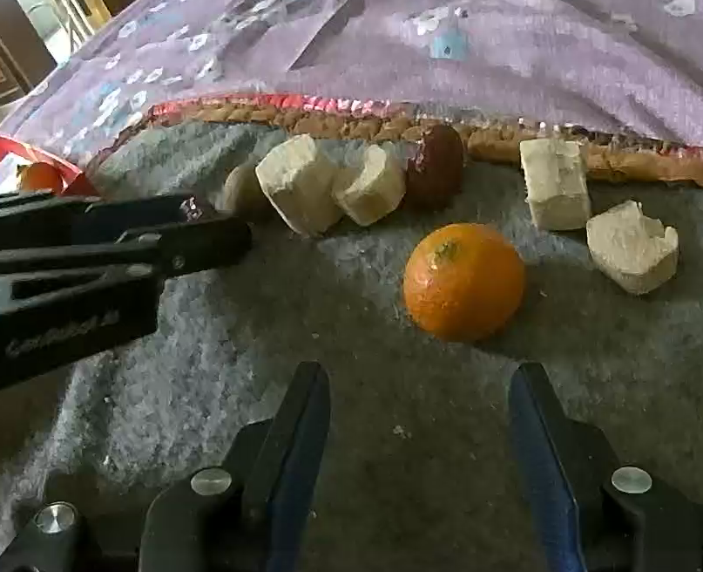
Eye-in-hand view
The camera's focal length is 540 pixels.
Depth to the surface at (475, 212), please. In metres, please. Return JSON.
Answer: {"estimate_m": 0.174}
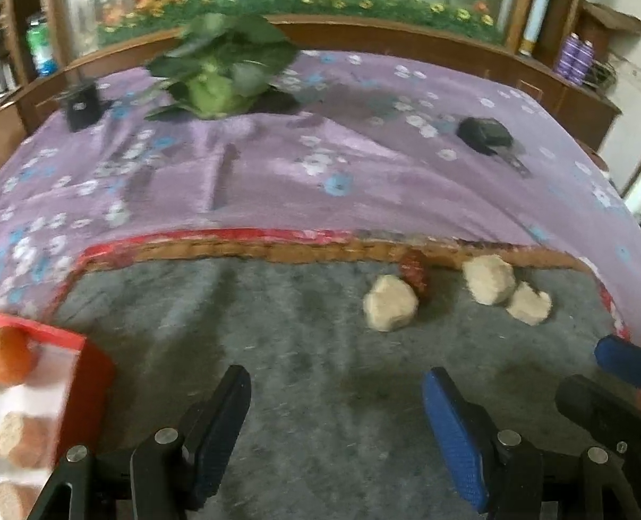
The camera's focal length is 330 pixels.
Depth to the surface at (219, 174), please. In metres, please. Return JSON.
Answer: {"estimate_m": 0.241}
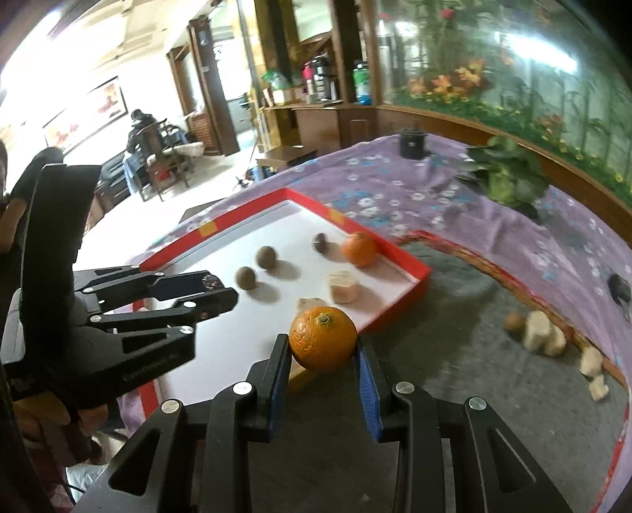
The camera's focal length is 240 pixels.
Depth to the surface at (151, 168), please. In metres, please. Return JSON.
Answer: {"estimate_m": 2.172}
